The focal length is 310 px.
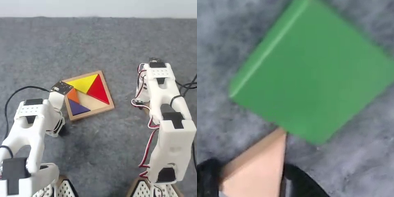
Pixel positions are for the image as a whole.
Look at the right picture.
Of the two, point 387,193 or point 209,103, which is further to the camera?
point 387,193

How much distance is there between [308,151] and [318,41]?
0.046 metres

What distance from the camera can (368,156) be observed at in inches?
4.67

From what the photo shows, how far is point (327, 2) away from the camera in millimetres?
88

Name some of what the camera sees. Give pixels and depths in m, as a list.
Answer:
- tan triangle (256, 178): 0.105 m
- green square (317, 85): 0.091 m

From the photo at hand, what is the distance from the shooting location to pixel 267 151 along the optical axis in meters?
0.101

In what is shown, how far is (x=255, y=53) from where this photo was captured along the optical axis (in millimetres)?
88

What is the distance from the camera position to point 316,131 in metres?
0.099

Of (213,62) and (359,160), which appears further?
(359,160)

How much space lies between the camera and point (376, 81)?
0.093 meters

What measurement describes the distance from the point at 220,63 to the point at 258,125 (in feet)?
0.086

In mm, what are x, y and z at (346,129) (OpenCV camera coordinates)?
(18, 11, 112)

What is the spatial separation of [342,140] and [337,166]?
0.040ft

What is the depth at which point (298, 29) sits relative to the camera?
0.270 feet

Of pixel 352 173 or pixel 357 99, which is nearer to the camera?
pixel 357 99

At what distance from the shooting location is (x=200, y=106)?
0.100 metres

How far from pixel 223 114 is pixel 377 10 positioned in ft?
0.184

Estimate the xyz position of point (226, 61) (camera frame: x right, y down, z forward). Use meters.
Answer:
(-0.021, -0.011, 0.093)
